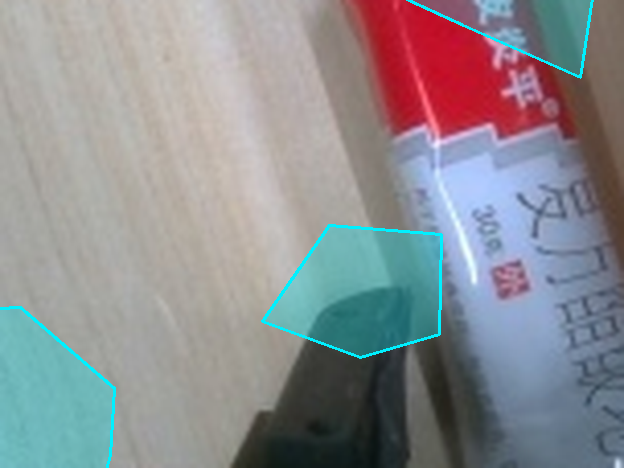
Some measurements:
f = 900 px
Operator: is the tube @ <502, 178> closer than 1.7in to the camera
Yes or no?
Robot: No
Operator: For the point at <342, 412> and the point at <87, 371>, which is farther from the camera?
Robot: point at <87, 371>
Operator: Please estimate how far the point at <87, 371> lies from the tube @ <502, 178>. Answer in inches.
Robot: 2
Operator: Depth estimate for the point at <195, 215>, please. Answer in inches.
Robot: 5
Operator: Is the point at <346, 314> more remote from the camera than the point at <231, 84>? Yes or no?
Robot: No
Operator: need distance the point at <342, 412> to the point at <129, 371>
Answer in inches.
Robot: 2
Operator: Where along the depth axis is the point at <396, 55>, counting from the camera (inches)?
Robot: 4
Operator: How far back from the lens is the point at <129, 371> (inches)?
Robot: 5
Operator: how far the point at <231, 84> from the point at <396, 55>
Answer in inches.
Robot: 1
